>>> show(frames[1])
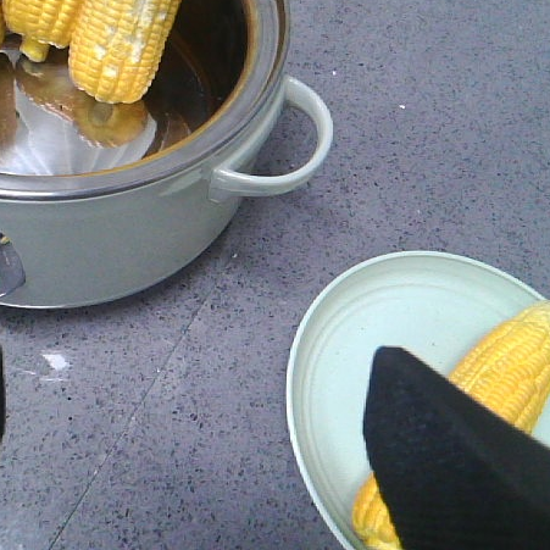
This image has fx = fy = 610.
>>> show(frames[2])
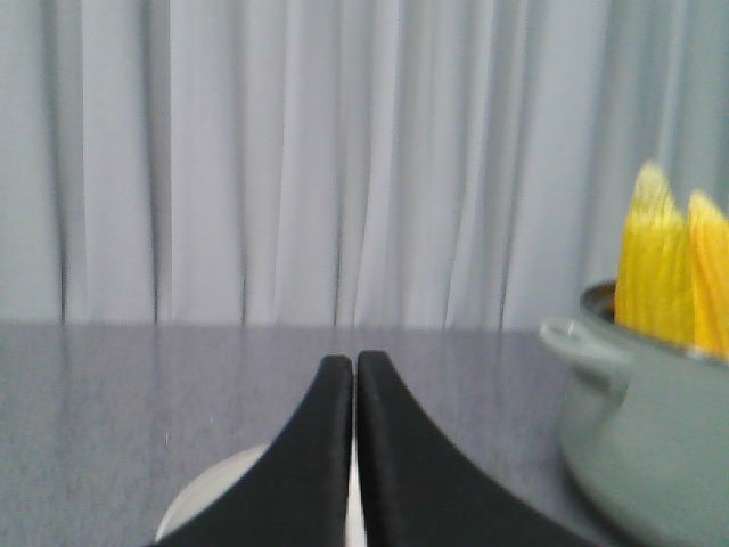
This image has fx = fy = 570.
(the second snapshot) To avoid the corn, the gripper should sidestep left.
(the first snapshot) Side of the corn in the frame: right.
